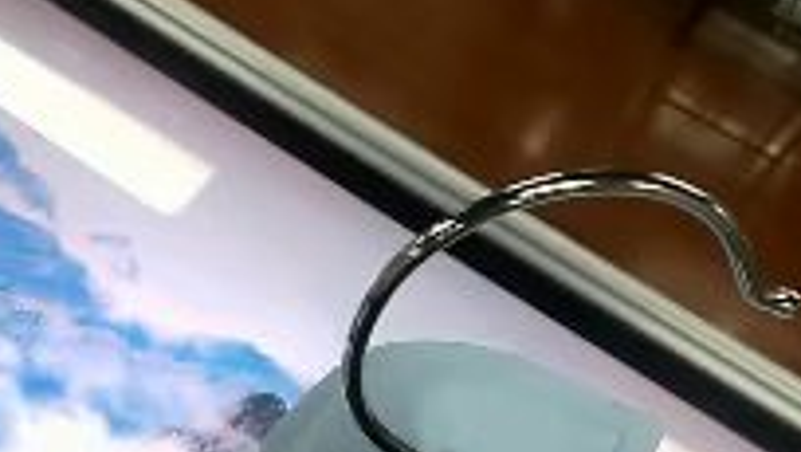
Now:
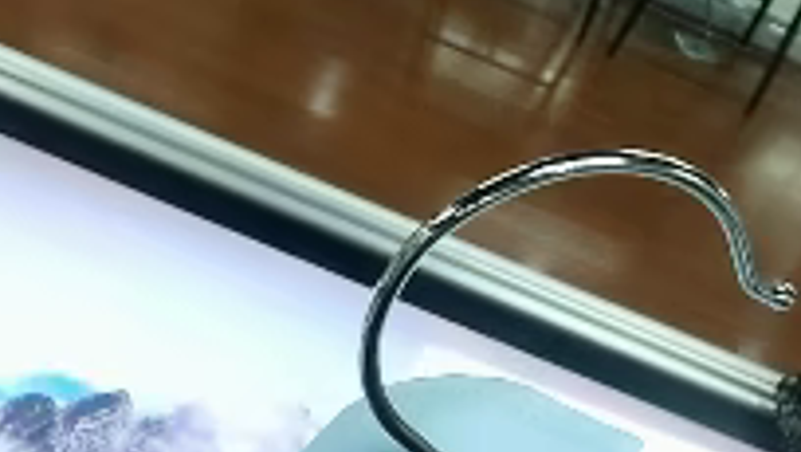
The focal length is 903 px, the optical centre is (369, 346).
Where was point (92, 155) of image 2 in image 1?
[333, 165]
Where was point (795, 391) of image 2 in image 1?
out of view
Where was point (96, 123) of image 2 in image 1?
[342, 136]
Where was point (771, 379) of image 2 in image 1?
out of view
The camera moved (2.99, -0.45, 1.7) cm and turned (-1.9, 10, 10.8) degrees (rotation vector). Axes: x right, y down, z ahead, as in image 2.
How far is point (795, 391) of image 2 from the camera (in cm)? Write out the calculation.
In image 1: out of view, so can't triangulate
Depth: about 95.9 cm
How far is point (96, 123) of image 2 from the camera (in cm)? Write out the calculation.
In image 1: (342, 136)
Lens distortion: small
With the camera's turn undone = (342, 136) rotated by (1.9, -10, -10.8) degrees = (138, 123)
Shift in x = 138 - 96 = 42 px
Pixels from centre = 138 - 369 = -231 px
Depth = (focal length * move right - pixels from centre * move ahead) / shift = (903 * 2.99 - (-231) * 1.7) / 42 = (2699.97 - (-392.7)) / 42 = 3092.67 / 42 = 73.6 cm
